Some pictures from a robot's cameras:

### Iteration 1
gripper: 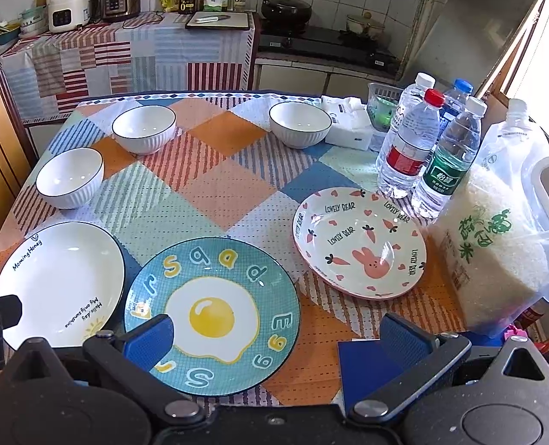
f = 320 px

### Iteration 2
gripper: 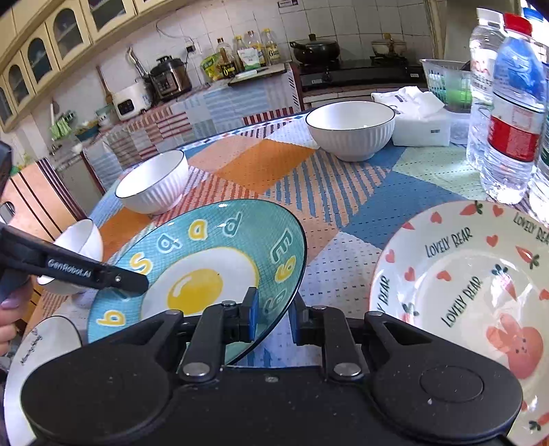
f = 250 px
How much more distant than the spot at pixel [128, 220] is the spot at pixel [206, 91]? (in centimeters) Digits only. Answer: 70.7
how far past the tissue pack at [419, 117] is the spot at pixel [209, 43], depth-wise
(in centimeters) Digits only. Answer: 90.5
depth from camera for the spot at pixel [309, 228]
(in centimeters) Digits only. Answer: 25.2
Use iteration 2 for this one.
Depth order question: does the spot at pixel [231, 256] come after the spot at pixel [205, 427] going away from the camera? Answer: yes
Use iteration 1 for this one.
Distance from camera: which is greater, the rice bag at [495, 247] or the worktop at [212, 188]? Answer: worktop
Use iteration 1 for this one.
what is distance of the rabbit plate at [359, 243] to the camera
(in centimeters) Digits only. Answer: 45.9
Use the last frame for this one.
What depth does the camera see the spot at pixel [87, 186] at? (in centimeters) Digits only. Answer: 141.2
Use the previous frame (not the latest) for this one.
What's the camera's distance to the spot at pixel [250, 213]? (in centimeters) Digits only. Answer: 48.6
